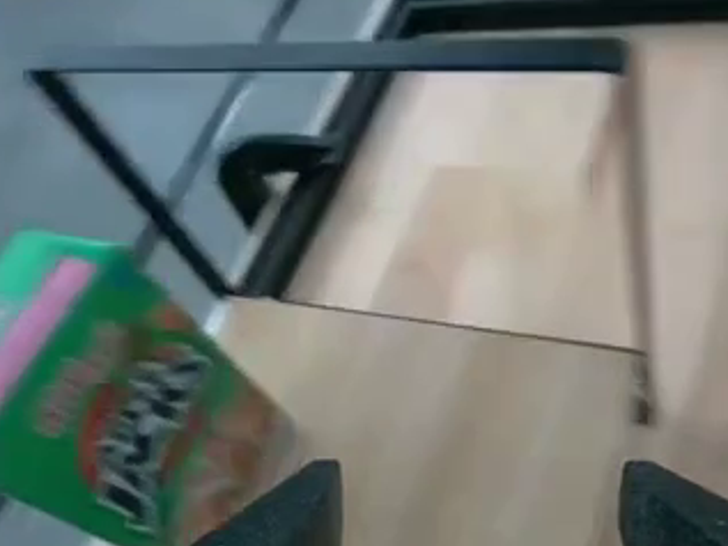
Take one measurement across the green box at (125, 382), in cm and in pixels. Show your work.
Real span ≈ 7.1 cm
Opposite edges: (29, 505), (182, 311)
Apparent span = √((182 − 29)² + (505 − 311)²) = 247 px
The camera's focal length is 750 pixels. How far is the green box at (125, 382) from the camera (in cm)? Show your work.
Distance = focal length × real span ÷ apparent span = 750 × 7.1 ÷ 247 = 21.6 cm
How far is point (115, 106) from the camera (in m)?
2.174
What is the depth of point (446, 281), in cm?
37.5
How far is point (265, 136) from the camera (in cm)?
41.9
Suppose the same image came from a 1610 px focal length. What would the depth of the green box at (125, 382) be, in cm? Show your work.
Distance = focal length × real span ÷ apparent span = 1610 × 7.1 ÷ 247 = 46.3 cm
